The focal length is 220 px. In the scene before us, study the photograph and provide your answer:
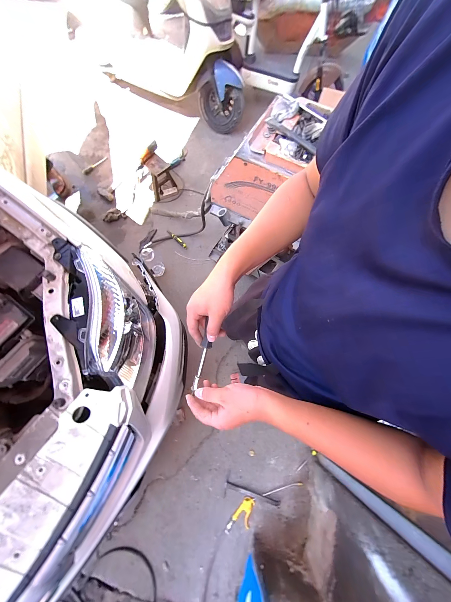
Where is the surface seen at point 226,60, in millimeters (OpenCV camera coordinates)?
(9, -1824, 1654)

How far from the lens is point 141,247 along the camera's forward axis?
155.6cm

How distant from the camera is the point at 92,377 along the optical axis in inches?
22.52

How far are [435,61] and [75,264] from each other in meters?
0.740

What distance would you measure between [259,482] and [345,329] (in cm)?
131.4

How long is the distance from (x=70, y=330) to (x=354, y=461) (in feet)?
2.171

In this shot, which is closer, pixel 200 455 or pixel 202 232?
pixel 200 455

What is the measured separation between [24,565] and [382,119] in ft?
3.080

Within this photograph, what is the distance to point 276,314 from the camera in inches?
15.81

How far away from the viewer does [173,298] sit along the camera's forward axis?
1.435 meters

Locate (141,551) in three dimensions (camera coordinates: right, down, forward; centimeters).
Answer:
(-41.9, 124.6, 108.6)

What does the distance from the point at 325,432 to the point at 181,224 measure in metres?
1.608

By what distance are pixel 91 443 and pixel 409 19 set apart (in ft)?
2.675

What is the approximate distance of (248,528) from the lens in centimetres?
108.8

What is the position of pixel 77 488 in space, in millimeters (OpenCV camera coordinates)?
(-348, 439, 511)

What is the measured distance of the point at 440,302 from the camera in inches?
5.90

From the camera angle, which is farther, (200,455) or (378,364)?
(200,455)

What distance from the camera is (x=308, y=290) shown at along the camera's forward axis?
27.7 centimetres

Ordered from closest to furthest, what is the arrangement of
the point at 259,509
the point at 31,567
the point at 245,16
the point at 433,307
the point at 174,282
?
the point at 433,307 < the point at 31,567 < the point at 259,509 < the point at 174,282 < the point at 245,16

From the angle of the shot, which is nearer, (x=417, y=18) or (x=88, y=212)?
(x=417, y=18)

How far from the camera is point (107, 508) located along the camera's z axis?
649mm

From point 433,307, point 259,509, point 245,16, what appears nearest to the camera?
point 433,307

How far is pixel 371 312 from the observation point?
20.1cm
